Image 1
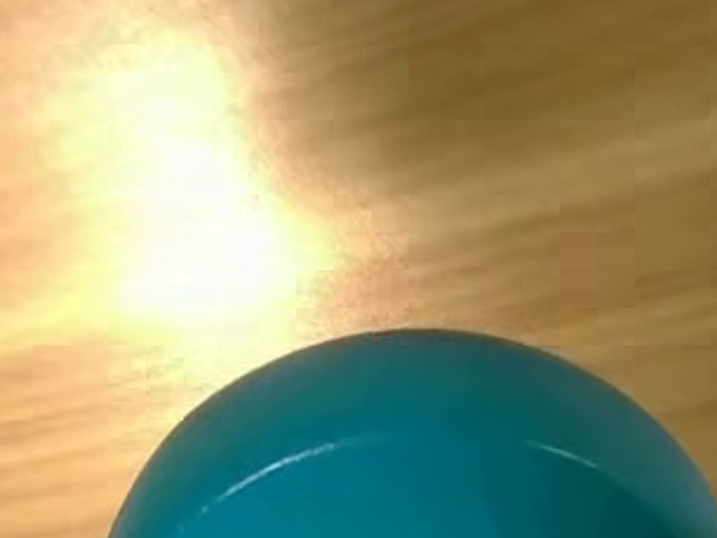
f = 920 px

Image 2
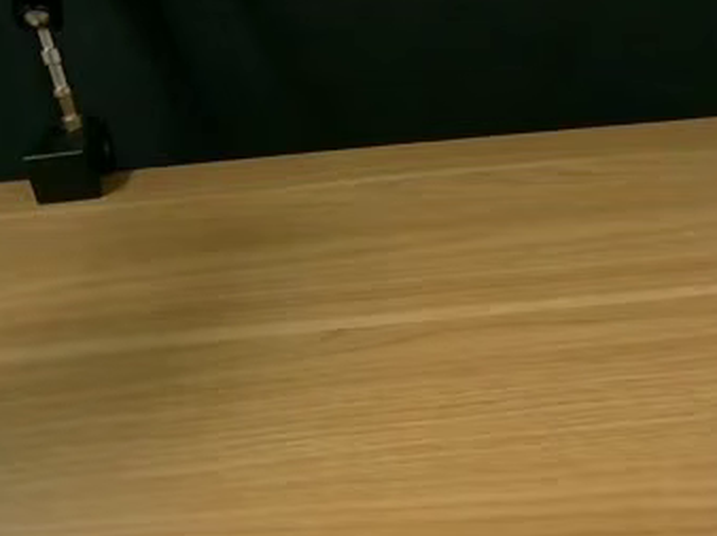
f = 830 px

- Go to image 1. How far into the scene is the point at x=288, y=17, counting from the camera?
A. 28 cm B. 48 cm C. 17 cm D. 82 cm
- C.
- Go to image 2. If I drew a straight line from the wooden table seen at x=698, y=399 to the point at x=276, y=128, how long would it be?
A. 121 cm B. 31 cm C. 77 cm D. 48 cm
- D.
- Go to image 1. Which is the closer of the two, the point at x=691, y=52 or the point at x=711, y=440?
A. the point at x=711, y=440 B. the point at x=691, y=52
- B.
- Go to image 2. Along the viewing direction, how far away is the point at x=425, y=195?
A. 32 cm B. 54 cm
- B.
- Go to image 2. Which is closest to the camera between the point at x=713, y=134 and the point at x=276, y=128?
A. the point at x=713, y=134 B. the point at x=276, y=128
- A.
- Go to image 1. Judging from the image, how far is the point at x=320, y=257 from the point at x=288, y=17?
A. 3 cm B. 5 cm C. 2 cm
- B.
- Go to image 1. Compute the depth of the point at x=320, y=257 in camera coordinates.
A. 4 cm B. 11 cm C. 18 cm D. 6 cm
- C.
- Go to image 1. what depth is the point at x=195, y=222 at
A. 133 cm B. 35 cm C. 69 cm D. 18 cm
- D.
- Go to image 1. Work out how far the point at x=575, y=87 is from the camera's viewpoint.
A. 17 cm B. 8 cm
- A.
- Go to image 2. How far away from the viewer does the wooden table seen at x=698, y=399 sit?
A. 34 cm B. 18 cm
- A.
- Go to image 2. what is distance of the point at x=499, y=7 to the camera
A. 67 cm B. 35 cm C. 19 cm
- A.
